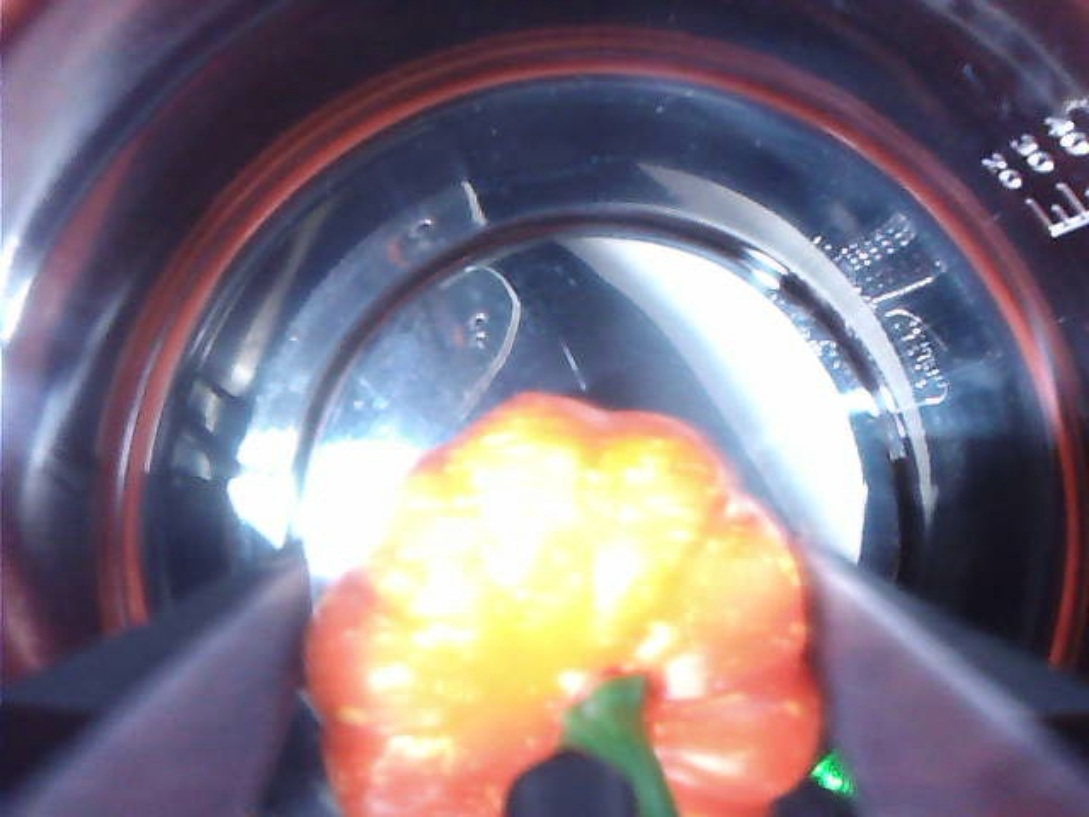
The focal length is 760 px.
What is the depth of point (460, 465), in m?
0.105
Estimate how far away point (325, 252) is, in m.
0.155
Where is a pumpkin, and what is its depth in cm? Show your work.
Location: (562, 632)
Endpoints: (319, 605), (805, 605)
Size in the image = 805 − 319 = 486 px
True size ≈ 6.4 cm
Distance = focal length × true size / size in the image = 760 × 6.4 / 486 = 10.0 cm
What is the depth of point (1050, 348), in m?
0.141
